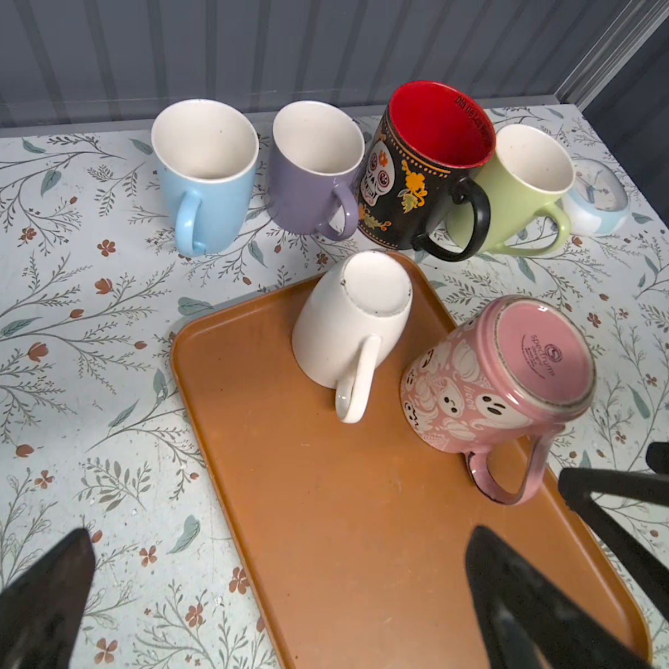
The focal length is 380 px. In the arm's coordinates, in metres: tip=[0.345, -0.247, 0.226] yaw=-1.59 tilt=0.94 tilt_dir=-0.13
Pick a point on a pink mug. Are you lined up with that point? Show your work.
Pink mug: at (491, 377)
Going straight down, the gripper lands at: (233, 544)
Error right in the image ≈ 0.154 m
Error up in the image ≈ 0.087 m
Image right, in the arm's axes = (cos(yaw), sin(yaw)) = (cos(-1.59), sin(-1.59)) = (-0.019, -1.000)
Image up, in the arm's axes = (-sin(yaw), cos(yaw)) = (1.000, -0.019)
Move = error right × image right + error up × image up = 0.154 × (-0.019, -1.000) + 0.087 × (1.000, -0.019) = (0.084, -0.156) m
New position = tip + move = (0.345, -0.247) + (0.084, -0.156) = (0.429, -0.403) m
Length of the move = √(0.084² + (-0.156)²) = 0.177 m
Lined up (within 0.02 m)? 0.177 ≥ 0.02, so no
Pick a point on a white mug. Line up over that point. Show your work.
White mug: at (347, 330)
Going straight down, the gripper lands at: (233, 544)
Error right in the image ≈ 0.070 m
Error up in the image ≈ 0.126 m
Image right, in the arm's axes = (cos(yaw), sin(yaw)) = (cos(-1.59), sin(-1.59)) = (-0.019, -1.000)
Image up, in the arm's axes = (-sin(yaw), cos(yaw)) = (1.000, -0.019)
Move = error right × image right + error up × image up = 0.070 × (-0.019, -1.000) + 0.126 × (1.000, -0.019) = (0.125, -0.072) m
New position = tip + move = (0.345, -0.247) + (0.125, -0.072) = (0.470, -0.319) m
Length of the move = √(0.125² + (-0.072)²) = 0.144 m
Lined up to begin with (within 0.02 m)? 0.144 ≥ 0.02, so no
